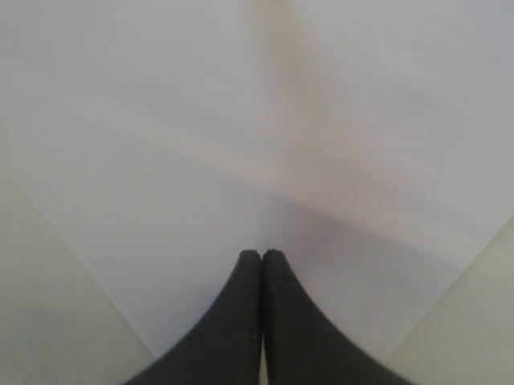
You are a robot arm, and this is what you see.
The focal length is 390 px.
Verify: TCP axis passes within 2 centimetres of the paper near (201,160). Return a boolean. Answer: False
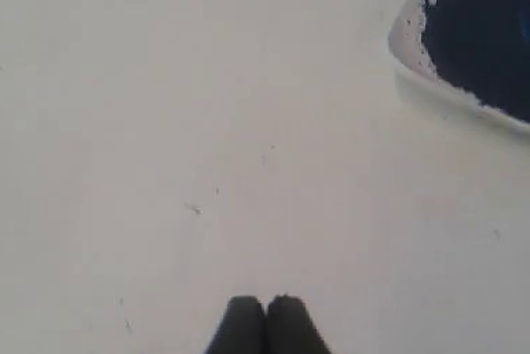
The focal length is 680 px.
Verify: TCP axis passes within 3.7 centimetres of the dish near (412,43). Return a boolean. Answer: False
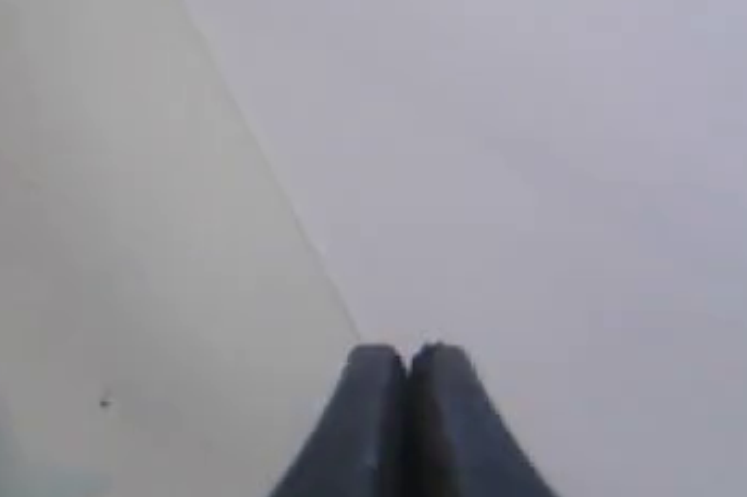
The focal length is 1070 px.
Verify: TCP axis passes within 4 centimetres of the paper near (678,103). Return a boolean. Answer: False
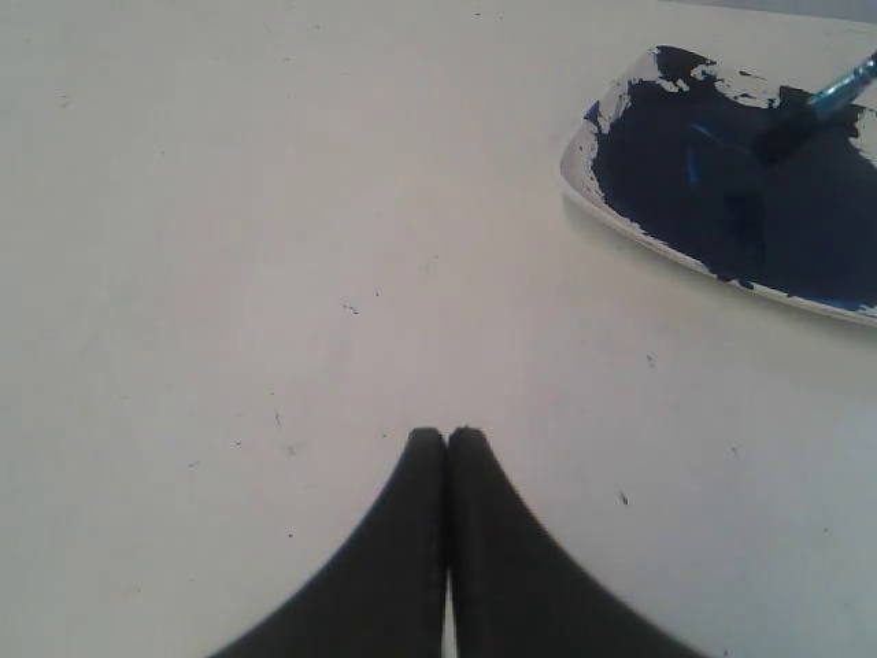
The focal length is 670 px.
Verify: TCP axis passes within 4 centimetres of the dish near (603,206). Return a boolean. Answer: False
